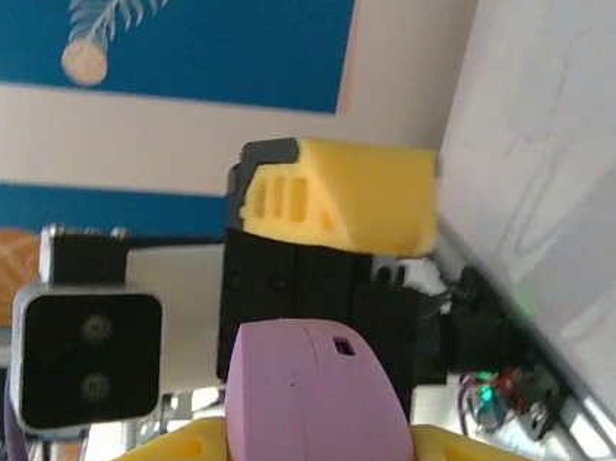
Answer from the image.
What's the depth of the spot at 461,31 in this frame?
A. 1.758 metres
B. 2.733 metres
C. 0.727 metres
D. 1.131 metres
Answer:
C
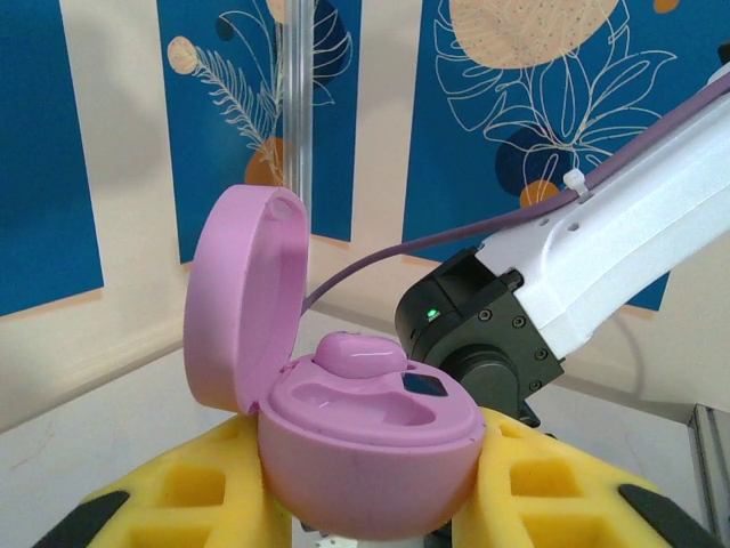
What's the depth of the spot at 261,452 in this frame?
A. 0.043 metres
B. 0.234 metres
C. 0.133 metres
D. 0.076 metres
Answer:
D
